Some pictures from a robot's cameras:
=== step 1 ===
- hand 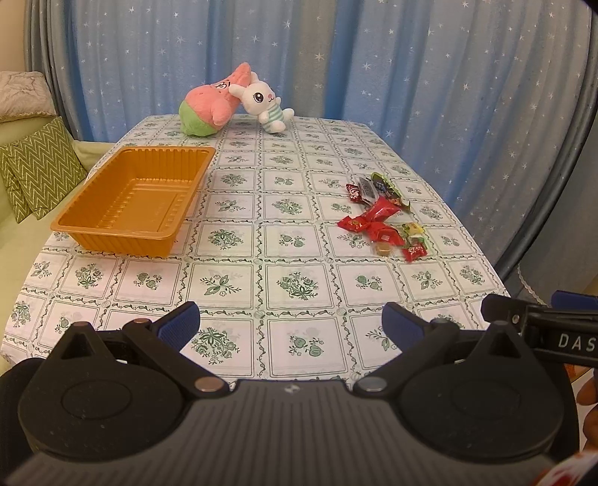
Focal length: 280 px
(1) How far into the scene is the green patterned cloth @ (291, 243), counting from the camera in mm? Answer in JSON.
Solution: {"value_mm": 426}
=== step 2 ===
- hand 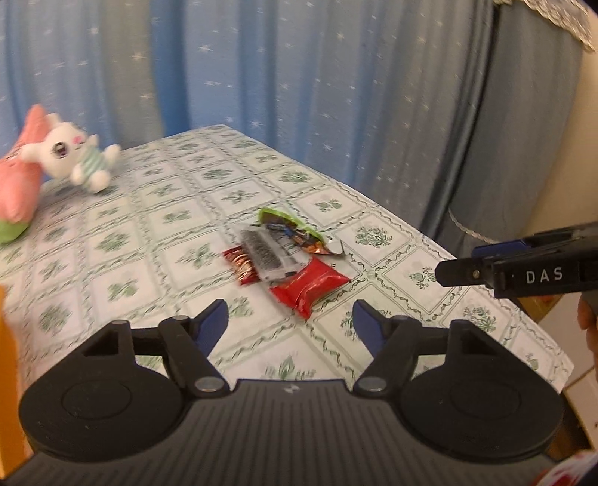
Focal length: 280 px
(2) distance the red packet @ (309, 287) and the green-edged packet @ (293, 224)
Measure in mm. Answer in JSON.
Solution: {"value_mm": 95}
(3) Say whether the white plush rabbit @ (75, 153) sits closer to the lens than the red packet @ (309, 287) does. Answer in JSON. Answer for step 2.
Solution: {"value": false}
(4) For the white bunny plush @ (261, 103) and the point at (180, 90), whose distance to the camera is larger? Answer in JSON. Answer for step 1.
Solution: {"value": "point at (180, 90)"}
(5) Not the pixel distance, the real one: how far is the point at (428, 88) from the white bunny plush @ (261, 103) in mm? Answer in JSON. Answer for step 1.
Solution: {"value_mm": 650}
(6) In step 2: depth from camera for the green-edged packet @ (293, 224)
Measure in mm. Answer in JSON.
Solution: {"value_mm": 327}
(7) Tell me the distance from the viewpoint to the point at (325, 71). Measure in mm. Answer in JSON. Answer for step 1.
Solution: {"value_mm": 822}
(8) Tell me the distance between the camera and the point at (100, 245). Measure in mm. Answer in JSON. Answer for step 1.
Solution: {"value_mm": 338}
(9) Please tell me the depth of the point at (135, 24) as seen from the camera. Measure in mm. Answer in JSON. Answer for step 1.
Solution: {"value_mm": 772}
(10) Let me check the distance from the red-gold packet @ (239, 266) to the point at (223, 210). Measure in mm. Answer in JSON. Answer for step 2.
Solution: {"value_mm": 123}
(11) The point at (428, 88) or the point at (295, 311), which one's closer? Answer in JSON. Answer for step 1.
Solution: {"value": "point at (295, 311)"}
